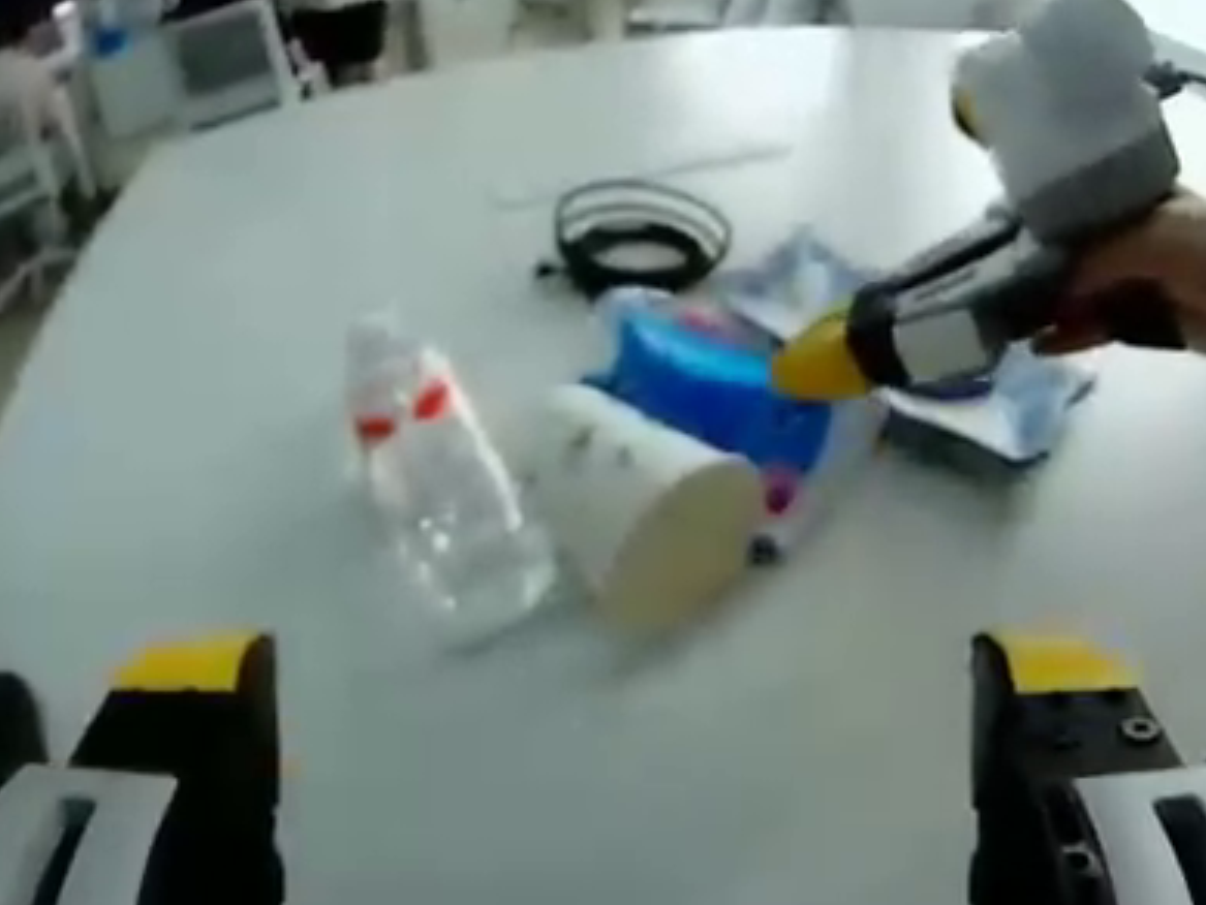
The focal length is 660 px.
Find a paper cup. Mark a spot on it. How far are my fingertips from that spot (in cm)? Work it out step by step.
Where the fingertips would meet: at (604, 619), depth ≈ 12.4 cm
Paper cup: at (649, 512), depth ≈ 19.7 cm
Forward = object depth - fingertip depth = 19.7 - 12.4 = 7.3 cm
Right of the fingertips ≈ 1.2 cm
Down from the fingertips ≈ -0.6 cm
Total distance = √(forward² + right² + down²) = √(7.3² + 1.2² + (-0.6)²) = 7.4 cm
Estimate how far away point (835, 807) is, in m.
0.17
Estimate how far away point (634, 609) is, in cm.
21.6
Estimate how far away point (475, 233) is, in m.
0.48
